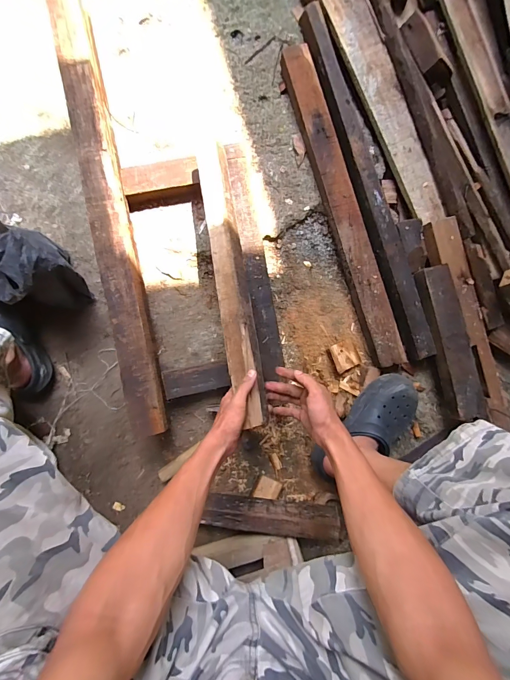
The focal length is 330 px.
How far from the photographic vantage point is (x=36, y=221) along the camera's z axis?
723mm

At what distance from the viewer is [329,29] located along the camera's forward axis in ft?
2.42

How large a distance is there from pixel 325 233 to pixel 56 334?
0.64m

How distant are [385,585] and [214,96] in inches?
37.12

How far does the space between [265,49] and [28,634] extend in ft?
3.51

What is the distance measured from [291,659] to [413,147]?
0.94 m

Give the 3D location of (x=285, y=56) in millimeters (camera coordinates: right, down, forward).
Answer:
(67, -617, 724)

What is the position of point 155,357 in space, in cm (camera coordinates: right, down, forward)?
(-20.1, 3.4, 67.1)

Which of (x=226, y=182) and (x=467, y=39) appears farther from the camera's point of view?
(x=467, y=39)

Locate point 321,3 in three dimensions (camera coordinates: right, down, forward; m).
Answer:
(0.146, -0.747, 0.736)

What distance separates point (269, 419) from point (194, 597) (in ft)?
1.24

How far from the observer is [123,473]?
2.445 feet

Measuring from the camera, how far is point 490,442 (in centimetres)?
46.8

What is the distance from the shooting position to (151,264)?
75.3 cm

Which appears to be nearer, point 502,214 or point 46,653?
point 46,653

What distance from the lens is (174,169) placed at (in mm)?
702

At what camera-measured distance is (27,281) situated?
52.9 cm

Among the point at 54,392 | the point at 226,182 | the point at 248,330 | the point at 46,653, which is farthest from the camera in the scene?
the point at 54,392

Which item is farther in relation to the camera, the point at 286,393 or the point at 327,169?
the point at 327,169

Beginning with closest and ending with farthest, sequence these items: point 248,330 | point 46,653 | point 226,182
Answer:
point 46,653
point 248,330
point 226,182

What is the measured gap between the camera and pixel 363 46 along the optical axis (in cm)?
74.7

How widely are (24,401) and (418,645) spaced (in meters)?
0.87

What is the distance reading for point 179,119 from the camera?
0.75 metres
